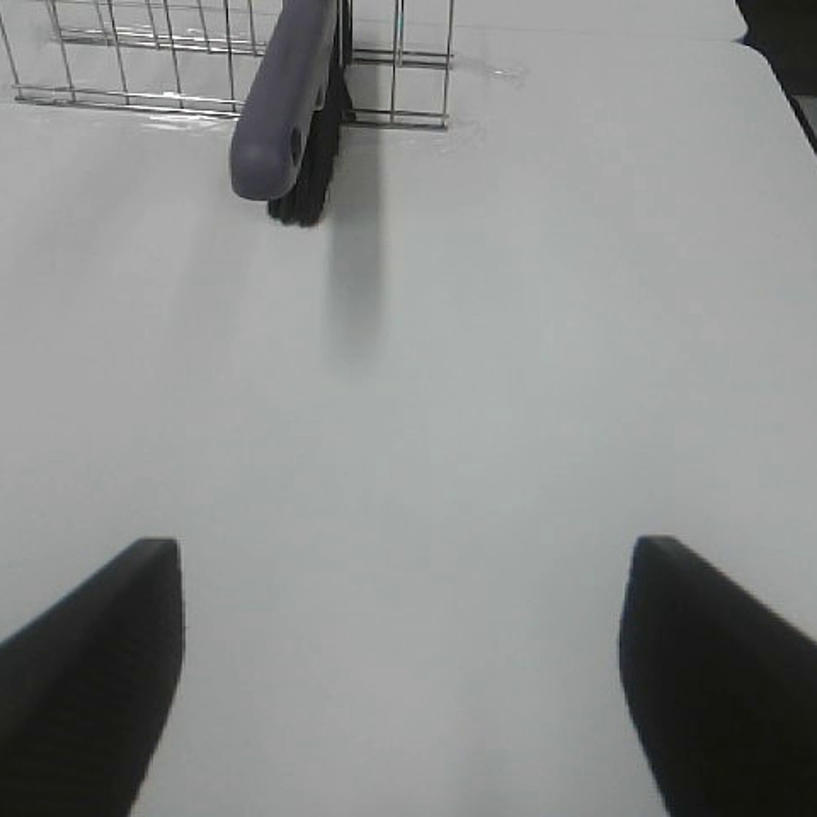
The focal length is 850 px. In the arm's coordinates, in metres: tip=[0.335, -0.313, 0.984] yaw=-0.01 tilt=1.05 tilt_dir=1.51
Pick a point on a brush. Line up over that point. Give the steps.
Brush: at (281, 119)
Where the gripper would land: below the image
Gap right in the image ≈ -0.038 m
Gap up in the image ≈ 0.262 m
Image right, in the arm's axes = (cos(yaw), sin(yaw)) = (cos(-0.01), sin(-0.01)) = (1.000, -0.010)
Image up, in the arm's axes = (-sin(yaw), cos(yaw)) = (0.010, 1.000)
Move = gap right · image right + gap up · image up = -0.038 · (1.000, -0.010) + 0.262 · (0.010, 1.000) = (-0.035, 0.262) m
Target = tip + move = (0.335, -0.313) + (-0.035, 0.262) = (0.300, -0.051) m
Length of the move = √((-0.035)² + 0.262²) = 0.264 m
Lined up already (within 0.02 m)? 0.264 ≥ 0.02, so no
